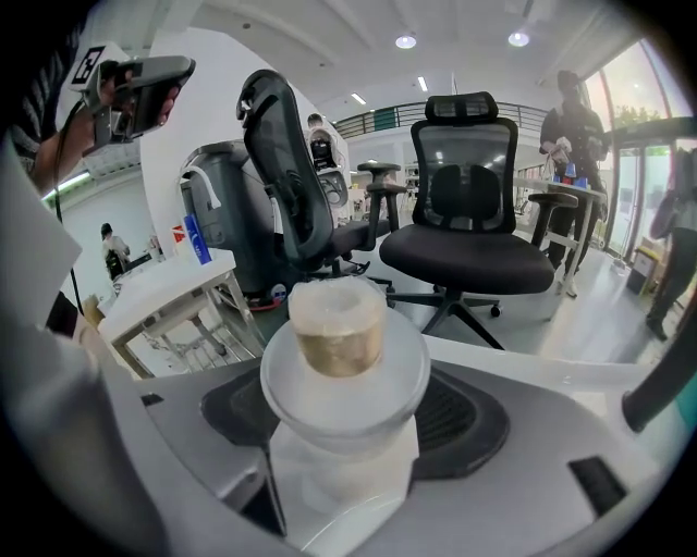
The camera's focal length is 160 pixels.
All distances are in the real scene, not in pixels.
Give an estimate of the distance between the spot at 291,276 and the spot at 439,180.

1.089 m.

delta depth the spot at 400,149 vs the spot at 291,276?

3.166 m.

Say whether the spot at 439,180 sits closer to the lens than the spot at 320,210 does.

No.

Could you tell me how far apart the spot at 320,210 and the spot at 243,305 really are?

0.462 m.

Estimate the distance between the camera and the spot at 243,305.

0.556 m.

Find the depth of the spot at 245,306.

0.562 m.

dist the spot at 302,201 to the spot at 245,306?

0.461 m.

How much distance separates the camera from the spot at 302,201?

0.596 m.

